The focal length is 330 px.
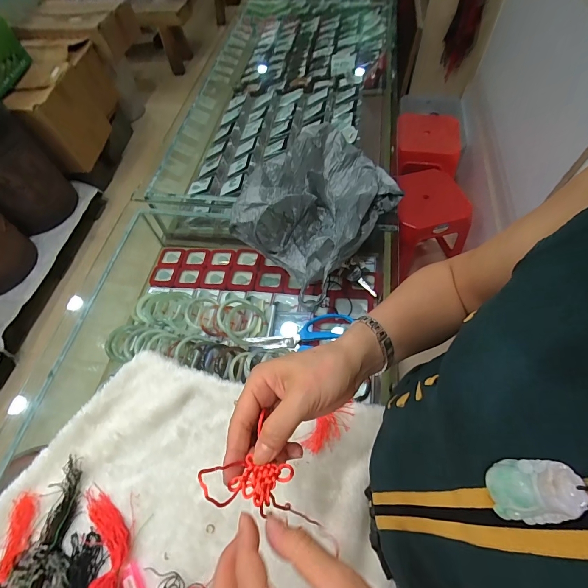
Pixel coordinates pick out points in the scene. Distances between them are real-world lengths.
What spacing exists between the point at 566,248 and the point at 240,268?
0.618 m

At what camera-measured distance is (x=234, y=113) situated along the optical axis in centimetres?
104.4

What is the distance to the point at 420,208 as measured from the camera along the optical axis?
135.9 centimetres

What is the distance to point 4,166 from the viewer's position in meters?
1.363

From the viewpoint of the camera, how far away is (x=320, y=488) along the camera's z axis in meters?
0.433

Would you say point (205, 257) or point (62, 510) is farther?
point (205, 257)

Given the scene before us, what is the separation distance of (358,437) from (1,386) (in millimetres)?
1661

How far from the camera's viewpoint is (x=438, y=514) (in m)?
0.256

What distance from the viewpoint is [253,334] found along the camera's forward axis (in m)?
0.610

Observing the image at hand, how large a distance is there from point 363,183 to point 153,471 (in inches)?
24.84

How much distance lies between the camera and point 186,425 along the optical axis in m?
0.487

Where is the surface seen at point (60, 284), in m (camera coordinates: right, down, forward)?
(-1.199, -0.049, 1.696)

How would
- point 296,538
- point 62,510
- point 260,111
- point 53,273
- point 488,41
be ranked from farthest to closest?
point 488,41 > point 53,273 > point 260,111 > point 62,510 > point 296,538

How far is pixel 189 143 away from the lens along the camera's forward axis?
3.332 feet

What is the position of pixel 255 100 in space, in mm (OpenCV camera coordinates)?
(-122, -613, 1048)

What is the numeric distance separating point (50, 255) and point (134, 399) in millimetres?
1571

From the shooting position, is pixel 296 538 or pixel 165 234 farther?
pixel 165 234

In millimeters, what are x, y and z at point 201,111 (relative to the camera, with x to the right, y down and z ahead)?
(-295, -582, 1055)

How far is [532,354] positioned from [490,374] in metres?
0.029

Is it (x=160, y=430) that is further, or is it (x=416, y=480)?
(x=160, y=430)

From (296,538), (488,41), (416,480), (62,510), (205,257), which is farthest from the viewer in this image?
(488,41)

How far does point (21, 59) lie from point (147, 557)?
6.719 feet

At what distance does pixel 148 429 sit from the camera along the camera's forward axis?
1.582ft
